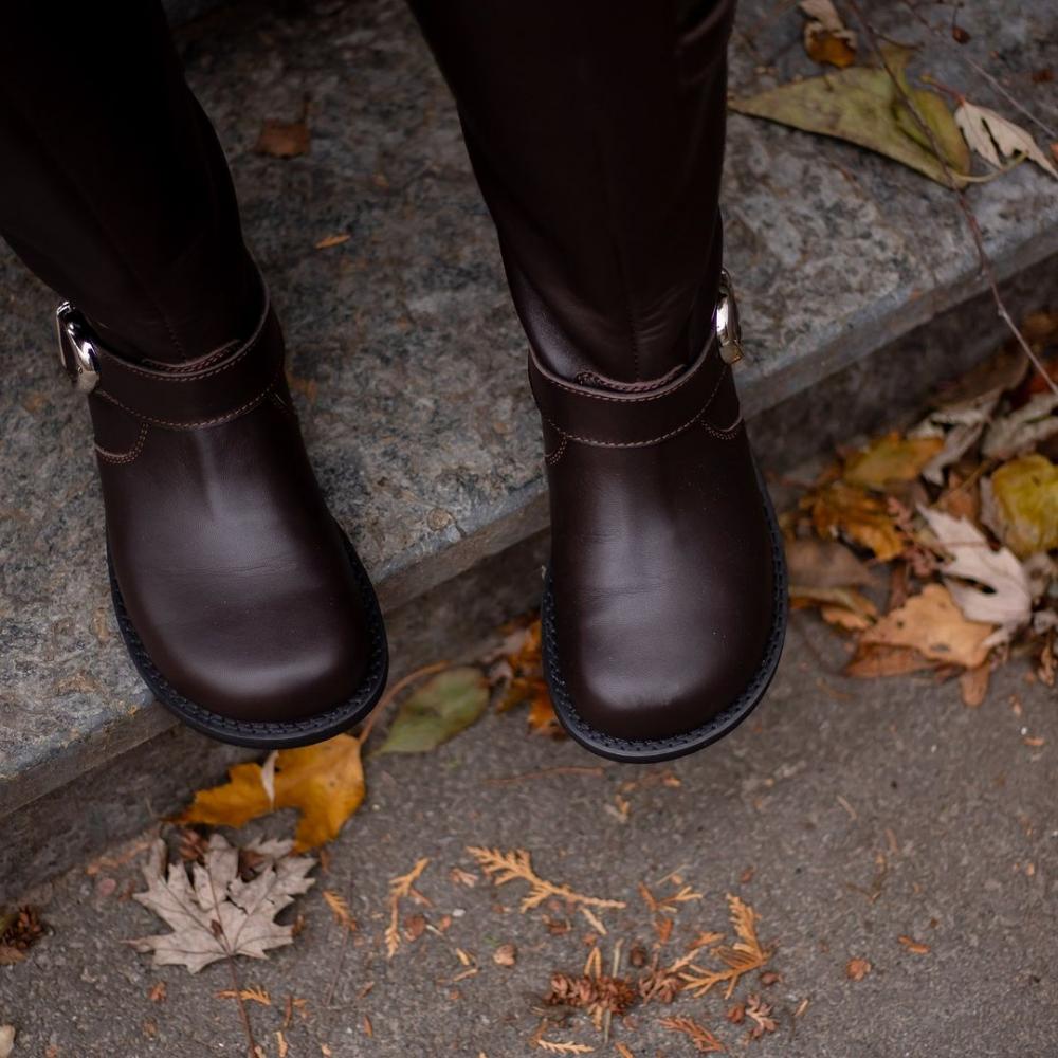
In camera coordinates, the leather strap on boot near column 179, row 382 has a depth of seven hundred fifty-seven millimetres.
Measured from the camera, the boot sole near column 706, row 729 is eight hundred fourteen millimetres away.
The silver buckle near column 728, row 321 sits seven hundred seventy-five millimetres from the camera.
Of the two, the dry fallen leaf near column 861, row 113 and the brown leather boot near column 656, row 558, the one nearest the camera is the brown leather boot.
